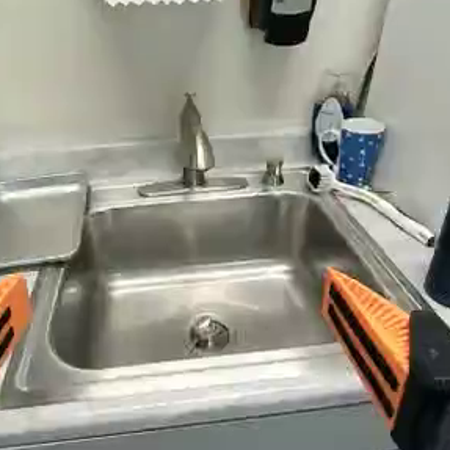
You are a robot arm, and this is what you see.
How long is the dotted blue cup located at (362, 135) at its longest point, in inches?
5.6
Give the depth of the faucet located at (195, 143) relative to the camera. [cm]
79.0
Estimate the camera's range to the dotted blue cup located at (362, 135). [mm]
764
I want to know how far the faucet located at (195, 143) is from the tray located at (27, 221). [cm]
39.8
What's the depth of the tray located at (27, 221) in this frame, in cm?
80.2
